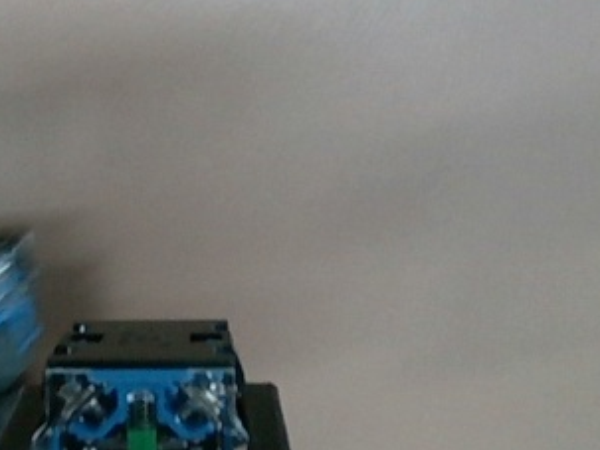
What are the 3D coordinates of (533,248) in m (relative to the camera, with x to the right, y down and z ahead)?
(0.076, 0.007, 0.268)

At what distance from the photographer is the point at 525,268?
0.885 feet

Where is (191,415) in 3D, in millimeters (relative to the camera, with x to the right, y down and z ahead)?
(-20, 33, 138)

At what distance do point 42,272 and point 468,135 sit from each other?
0.479ft

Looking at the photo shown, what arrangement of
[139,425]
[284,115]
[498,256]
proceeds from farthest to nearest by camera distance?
[498,256] > [284,115] > [139,425]

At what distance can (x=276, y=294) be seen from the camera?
10.25 inches

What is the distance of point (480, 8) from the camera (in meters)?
0.244

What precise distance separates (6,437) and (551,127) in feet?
0.634

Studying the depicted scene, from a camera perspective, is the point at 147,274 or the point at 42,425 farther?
the point at 147,274

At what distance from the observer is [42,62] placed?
0.230 m

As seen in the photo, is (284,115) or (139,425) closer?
(139,425)

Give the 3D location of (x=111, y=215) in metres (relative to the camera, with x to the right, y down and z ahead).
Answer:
(-0.061, -0.003, 0.246)

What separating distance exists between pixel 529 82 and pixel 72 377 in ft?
0.586

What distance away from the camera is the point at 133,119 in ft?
0.782

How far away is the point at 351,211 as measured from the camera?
0.839ft

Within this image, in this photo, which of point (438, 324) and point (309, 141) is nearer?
point (309, 141)

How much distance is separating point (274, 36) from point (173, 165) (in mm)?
52

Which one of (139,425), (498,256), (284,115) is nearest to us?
(139,425)

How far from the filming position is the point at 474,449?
0.286 metres

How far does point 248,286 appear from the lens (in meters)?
0.258

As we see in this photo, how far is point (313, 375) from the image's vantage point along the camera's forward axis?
10.64 inches

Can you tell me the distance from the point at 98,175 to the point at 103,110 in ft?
0.070

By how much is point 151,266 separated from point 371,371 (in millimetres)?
83
